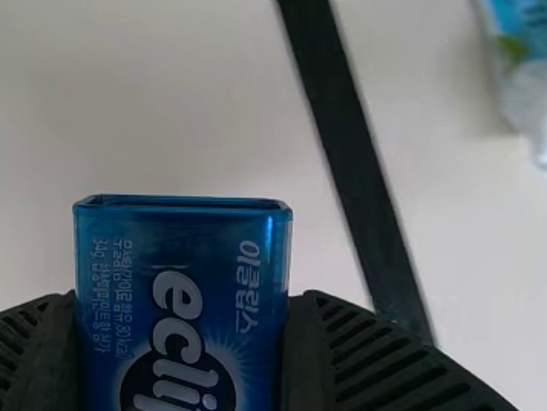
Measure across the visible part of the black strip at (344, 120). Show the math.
True size ≈ 1.7 cm
Opposite edges: (318, 129), (365, 115)
Size in the image = √((365 - 318)² + (129 - 115)²) = 49 px
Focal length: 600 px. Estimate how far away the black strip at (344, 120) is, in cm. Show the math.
Depth = focal length × true size / size in the image = 600 × 1.7 / 49 = 20.8 cm
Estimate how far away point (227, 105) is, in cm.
21.1
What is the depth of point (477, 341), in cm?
21.4
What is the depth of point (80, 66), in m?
0.21
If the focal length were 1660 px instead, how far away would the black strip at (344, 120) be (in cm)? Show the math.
Depth = focal length × true size / size in the image = 1660 × 1.7 / 49 = 57.6 cm
